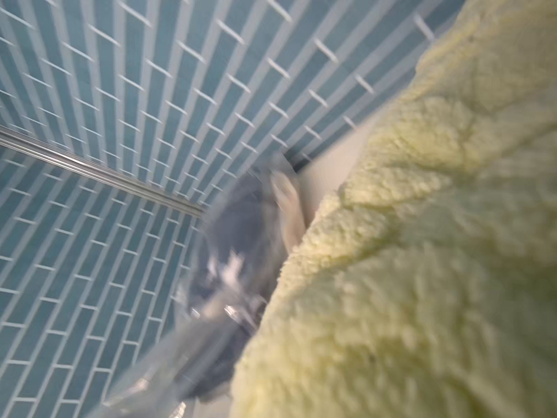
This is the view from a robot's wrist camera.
Q: I want to know how far the point at <199, 165> is from the camera. A rough figure will do. Tell me briefly.
A: The camera is 0.63m from the point at <199, 165>.
Q: Report the depth value at the point at <102, 92>. A rough figure will do. Tell me briefly.
A: About 0.46m.
Q: Estimate the true distance between the point at <199, 165> and the point at <3, 296>. A rough figure will do. Tell me briefly.
A: Around 0.53m, point to point.
Q: What's the straight distance from the point at <165, 260> over to the point at <315, 29>? A rough figure will do. Tell me briefly.
A: Roughly 0.69m.
Q: What's the depth of the point at <3, 296> in this frame? A rough figure will do. Tell me briefly.
A: It's roughly 0.51m from the lens.
